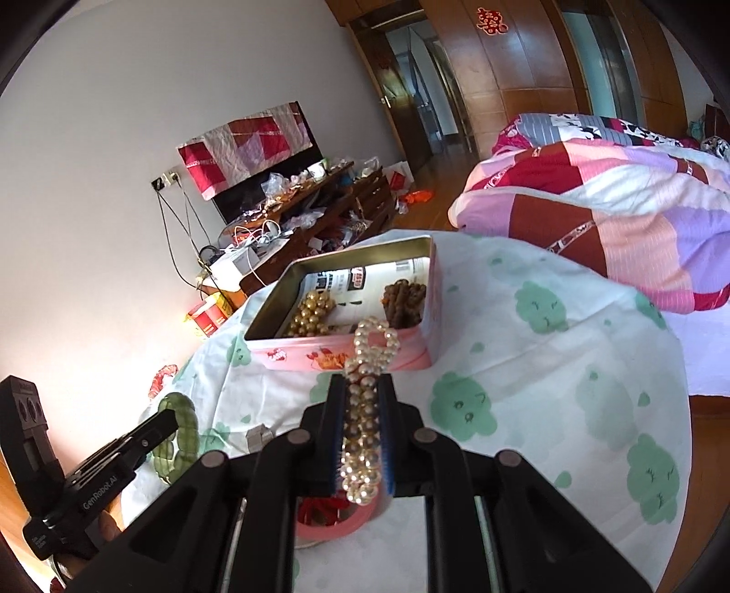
distance from camera to the surface at (238, 123) = 4.0 feet
the surface at (455, 114) z distance from camera = 10.2 feet
the surface at (450, 203) depth value = 6.4 feet
the surface at (403, 297) depth value = 0.9 feet
camera range to the surface at (394, 185) = 7.8 feet
depth at the surface at (218, 387) = 1.0 feet
